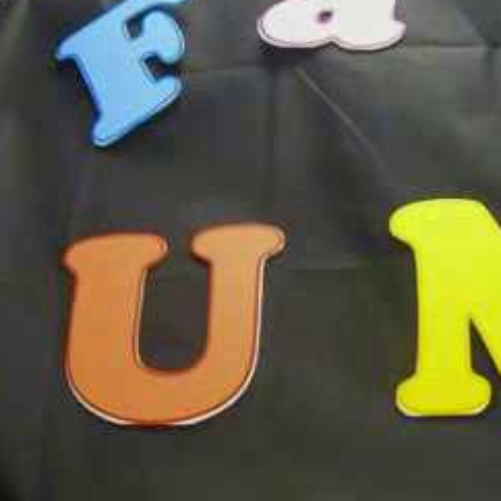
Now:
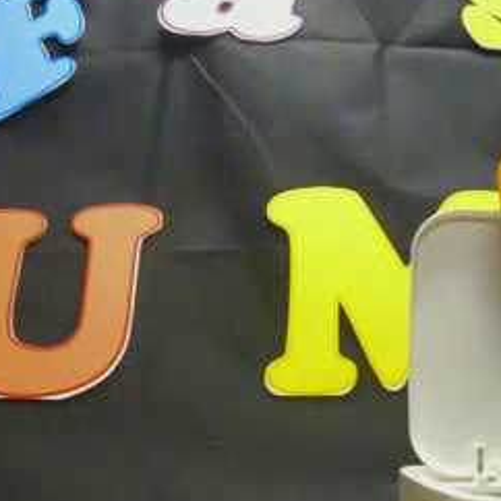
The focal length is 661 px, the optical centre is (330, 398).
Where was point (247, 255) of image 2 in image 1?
[372, 272]
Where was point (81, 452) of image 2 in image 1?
[212, 476]
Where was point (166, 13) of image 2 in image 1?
[266, 26]
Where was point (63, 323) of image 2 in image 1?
[189, 348]
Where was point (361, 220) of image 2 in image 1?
[487, 232]
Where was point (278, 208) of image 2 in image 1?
[401, 222]
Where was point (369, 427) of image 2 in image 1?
out of view
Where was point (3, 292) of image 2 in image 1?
[126, 318]
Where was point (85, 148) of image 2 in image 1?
[199, 168]
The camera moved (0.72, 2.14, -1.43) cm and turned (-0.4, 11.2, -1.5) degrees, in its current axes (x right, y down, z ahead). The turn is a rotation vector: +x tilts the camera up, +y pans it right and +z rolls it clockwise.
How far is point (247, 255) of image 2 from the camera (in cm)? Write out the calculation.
In image 1: (372, 272)
Lens distortion: too large to triangulate
Depth ≈ 79.6 cm
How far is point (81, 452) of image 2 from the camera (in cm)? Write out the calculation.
In image 1: (212, 476)
Lens distortion: too large to triangulate
Depth ≈ 75.0 cm
